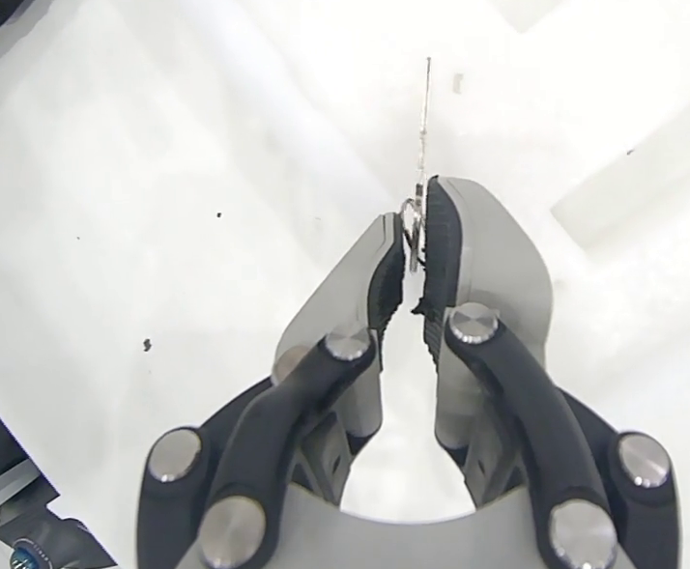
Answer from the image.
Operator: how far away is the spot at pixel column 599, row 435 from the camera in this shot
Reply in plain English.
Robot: The z-distance from the camera to the spot at pixel column 599, row 435 is 0.073 m.
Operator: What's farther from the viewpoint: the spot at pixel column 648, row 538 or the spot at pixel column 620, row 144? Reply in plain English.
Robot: Between the spot at pixel column 648, row 538 and the spot at pixel column 620, row 144, the more distant from the lens is the spot at pixel column 620, row 144.
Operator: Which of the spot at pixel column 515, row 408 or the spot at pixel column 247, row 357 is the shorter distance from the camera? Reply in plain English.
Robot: In this photo, of the spot at pixel column 515, row 408 and the spot at pixel column 247, row 357, the one closer to the camera is the spot at pixel column 515, row 408.
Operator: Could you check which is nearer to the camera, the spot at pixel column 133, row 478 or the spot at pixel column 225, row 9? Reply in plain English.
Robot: Between the spot at pixel column 133, row 478 and the spot at pixel column 225, row 9, the one closer to the camera is the spot at pixel column 225, row 9.
